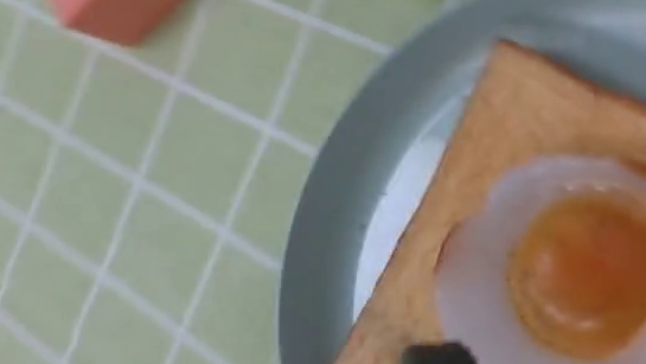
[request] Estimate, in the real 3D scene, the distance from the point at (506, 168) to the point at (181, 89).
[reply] approximately 0.140 m
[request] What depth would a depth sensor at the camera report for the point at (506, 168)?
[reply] approximately 0.288 m
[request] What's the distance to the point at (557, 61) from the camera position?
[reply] approximately 0.298 m
